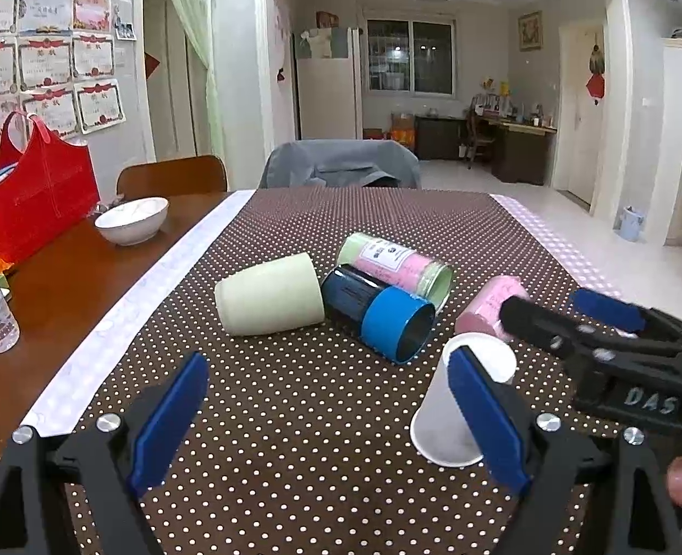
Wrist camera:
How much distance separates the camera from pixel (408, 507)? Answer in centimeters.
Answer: About 19.6 centimeters from the camera.
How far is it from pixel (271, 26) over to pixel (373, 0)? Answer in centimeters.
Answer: Around 290.7 centimeters.
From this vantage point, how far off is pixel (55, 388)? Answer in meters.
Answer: 0.262 meters.
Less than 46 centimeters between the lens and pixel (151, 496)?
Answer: yes
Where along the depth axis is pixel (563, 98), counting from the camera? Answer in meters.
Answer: Approximately 2.946 meters.
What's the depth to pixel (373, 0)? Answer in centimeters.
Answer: Close to 376.2 centimeters.
